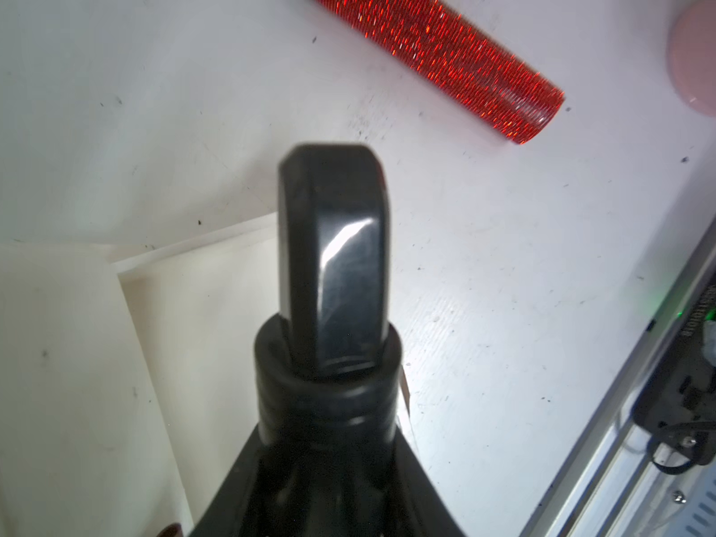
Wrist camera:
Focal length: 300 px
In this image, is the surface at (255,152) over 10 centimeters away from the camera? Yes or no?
yes

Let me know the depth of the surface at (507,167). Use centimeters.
25.3 centimeters

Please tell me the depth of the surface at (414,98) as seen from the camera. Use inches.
9.4 inches

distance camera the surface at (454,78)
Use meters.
0.213 meters

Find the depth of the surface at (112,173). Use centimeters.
21.0 centimeters

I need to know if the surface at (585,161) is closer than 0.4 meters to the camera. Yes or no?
yes

